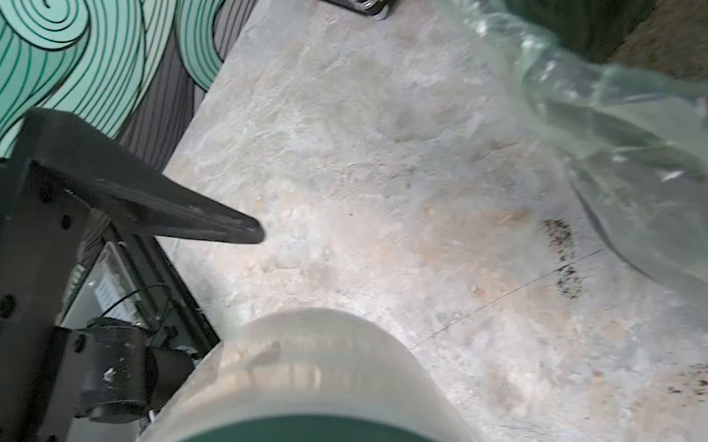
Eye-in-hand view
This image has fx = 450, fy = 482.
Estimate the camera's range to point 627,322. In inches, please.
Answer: around 12.3 in
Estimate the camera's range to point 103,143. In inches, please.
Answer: around 6.0 in
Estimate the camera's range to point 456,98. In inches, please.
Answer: around 16.6 in
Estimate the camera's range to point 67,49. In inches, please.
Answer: around 20.8 in
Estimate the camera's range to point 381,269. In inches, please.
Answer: around 16.2 in
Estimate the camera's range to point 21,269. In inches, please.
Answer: around 5.7 in
